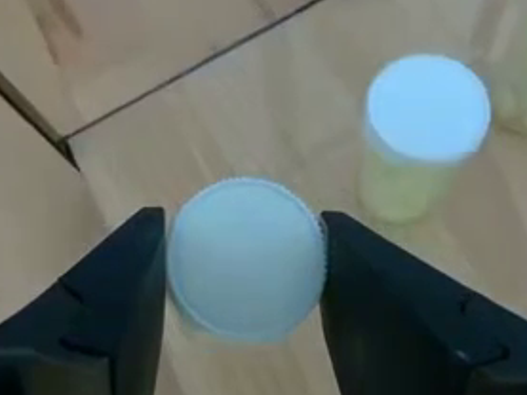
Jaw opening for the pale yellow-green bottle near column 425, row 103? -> 24mm.
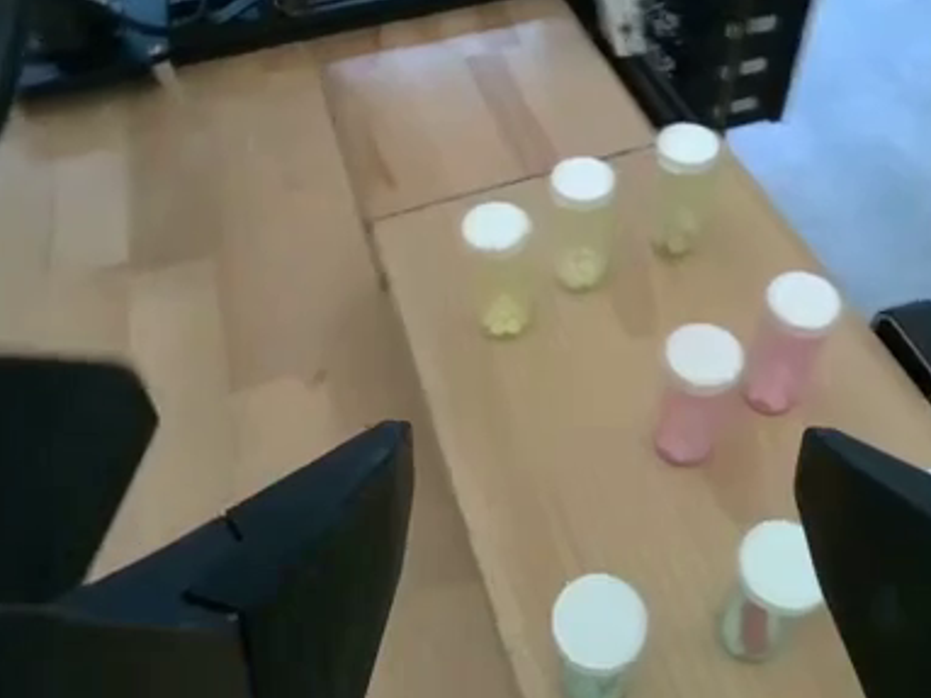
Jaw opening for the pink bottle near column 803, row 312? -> 22mm.
